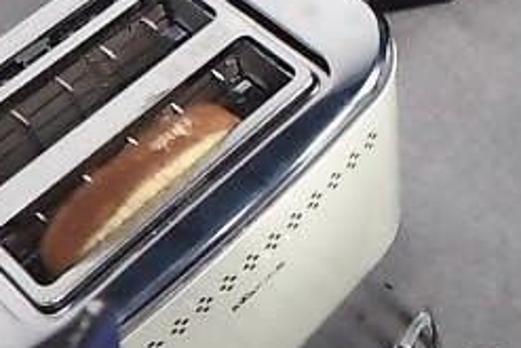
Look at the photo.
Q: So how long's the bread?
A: 9.5 centimetres
